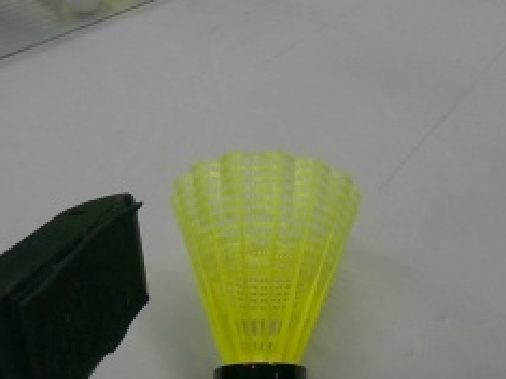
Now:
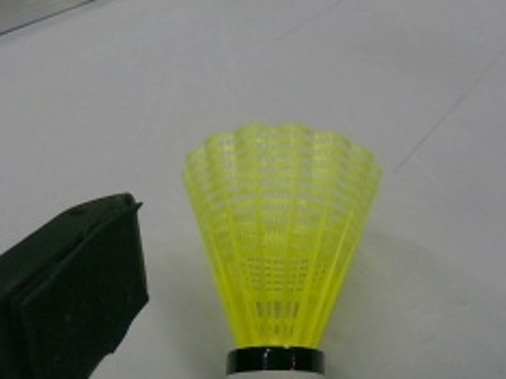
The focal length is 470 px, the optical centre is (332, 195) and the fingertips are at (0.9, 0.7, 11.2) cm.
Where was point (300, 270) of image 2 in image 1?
[284, 289]
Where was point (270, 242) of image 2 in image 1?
[253, 263]
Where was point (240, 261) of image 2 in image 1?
[225, 281]
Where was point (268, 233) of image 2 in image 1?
[251, 255]
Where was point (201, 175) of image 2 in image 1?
[188, 200]
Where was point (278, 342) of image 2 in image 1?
[263, 359]
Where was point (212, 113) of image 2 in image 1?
[201, 135]
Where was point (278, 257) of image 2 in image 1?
[263, 276]
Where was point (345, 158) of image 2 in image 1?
[325, 183]
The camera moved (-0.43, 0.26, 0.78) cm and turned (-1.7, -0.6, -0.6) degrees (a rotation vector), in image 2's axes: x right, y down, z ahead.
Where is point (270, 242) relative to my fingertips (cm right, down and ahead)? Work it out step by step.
Match in image 1: (253, 263)
Lens distortion: small
Without the rotation = (253, 263) rotated by (1.7, 0.6, 0.6) degrees = (258, 248)
Disparity in x = 258 − 270 = -12 px
Pixels from centre = 258 − 332 = -74 px
Depth = (focal length × move right − pixels from centre × move ahead) ÷ disparity = (470 × (-0.43) − (-74) × 0.78) ÷ (-12) = (-202.1 − (-57.72)) ÷ (-12) = -144.38 ÷ (-12) = 12.0 cm
Right of the camera = (x − centre x) × depth ÷ focal length = (270 − 332) × 12.0 ÷ 470 = -1.6 cm
Down from the camera = (y − centre y) × depth ÷ focal length = (242 − 195) × 12.0 ÷ 470 = 1.2 cm
Offset = (right, down, depth) − fingertips = (-1.6, 1.2, 12.0) − (0.9, 0.7, 11.2) = (-2.5, 0.5, 0.8) cm
Would the fingertips close on that exact spot? maybe
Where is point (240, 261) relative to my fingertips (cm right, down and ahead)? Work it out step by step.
Match in image 1: (225, 281)
Lens distortion: small
Without the rotation = (225, 281) rotated by (1.7, 0.6, 0.6) degrees = (230, 265)
Disparity in x = 230 − 240 = -10 px
Pixels from centre = 230 − 332 = -102 px
Depth = (focal length × move right − pixels from centre × move ahead) ÷ disparity = (470 × (-0.43) − (-102) × 0.78) ÷ (-10) = (-202.1 − (-79.56)) ÷ (-10) = -122.54 ÷ (-10) = 12.3 cm
Right of the camera = (x − centre x) × depth ÷ focal length = (240 − 332) × 12.3 ÷ 470 = -2.4 cm
Down from the camera = (y − centre y) × depth ÷ focal length = (261 − 195) × 12.3 ÷ 470 = 1.7 cm
Offset = (right, down, depth) − fingertips = (-2.4, 1.7, 12.3) − (0.9, 0.7, 11.2) = (-3.3, 1.0, 1.1) cm
Would the fingertips close on that exact spot? maybe
